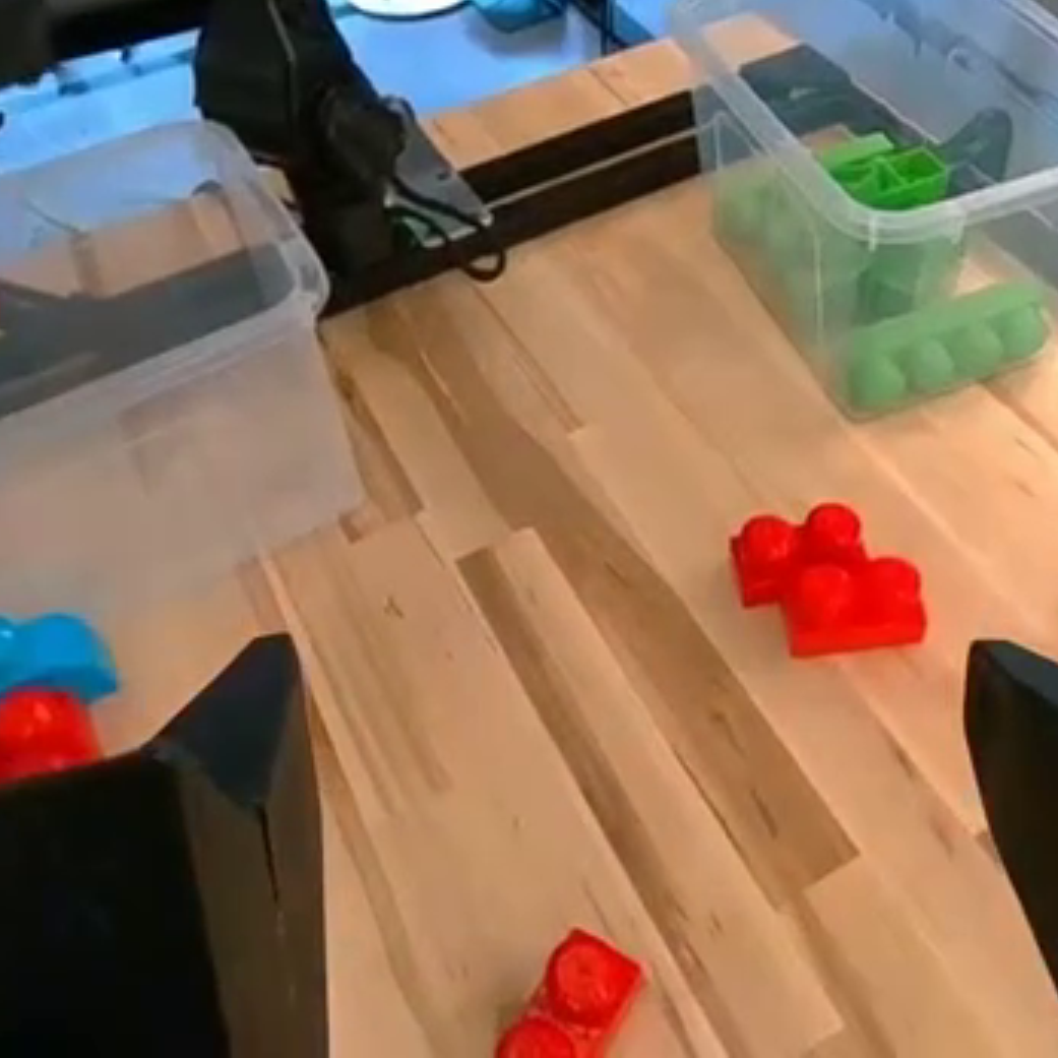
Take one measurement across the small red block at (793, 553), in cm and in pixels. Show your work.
True size ≈ 6.2 cm
Edges: (733, 565), (861, 540)
Apparent size = sqrt((861 - 733)^2 + (565 - 540)^2) = 130 px
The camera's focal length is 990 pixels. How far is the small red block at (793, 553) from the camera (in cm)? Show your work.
Depth = focal length * true size / apparent size = 990 * 6.2 / 130 = 47.2 cm
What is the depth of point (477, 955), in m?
0.39
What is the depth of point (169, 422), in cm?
42.9
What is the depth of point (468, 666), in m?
0.47
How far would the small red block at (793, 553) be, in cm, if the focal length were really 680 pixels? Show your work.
Depth = focal length * true size / apparent size = 680 * 6.2 / 130 = 32.4 cm
